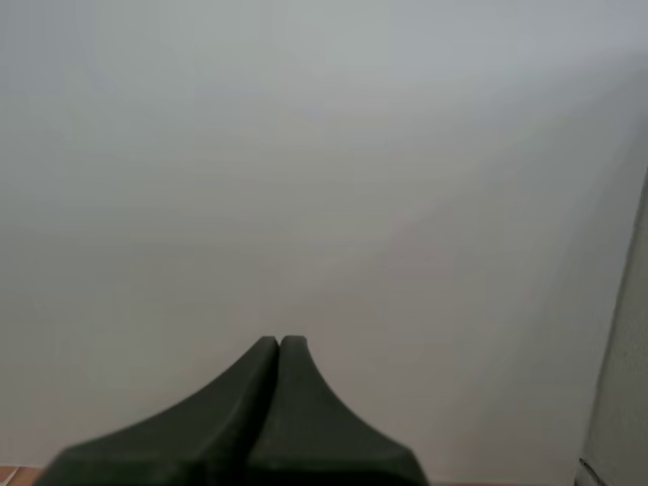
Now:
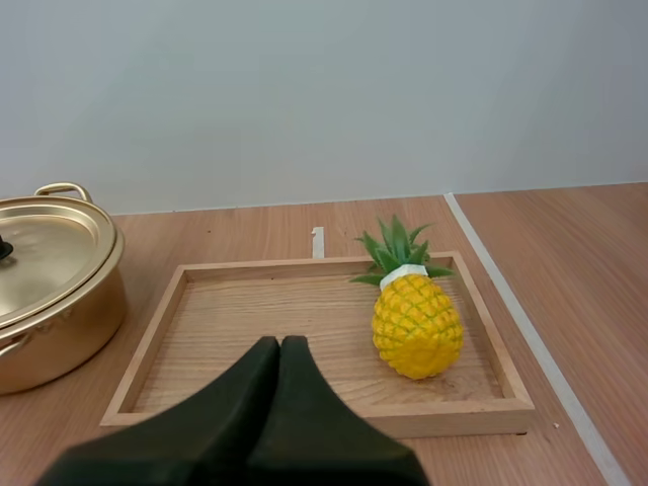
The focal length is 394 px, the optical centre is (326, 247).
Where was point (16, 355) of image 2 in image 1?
out of view
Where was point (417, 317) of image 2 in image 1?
out of view
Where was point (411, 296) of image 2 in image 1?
out of view
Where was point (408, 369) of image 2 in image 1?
out of view
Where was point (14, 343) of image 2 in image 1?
out of view
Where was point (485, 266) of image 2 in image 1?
out of view
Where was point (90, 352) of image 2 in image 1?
out of view
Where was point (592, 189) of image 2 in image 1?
out of view
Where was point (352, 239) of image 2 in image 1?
out of view
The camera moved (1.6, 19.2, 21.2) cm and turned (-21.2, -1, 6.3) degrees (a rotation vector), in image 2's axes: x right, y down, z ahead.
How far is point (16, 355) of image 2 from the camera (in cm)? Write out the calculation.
Match in image 1: out of view, so can't triangulate
Depth ≈ 25.8 cm
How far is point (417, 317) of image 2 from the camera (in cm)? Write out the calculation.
Match in image 1: out of view, so can't triangulate
Depth ≈ 23.6 cm
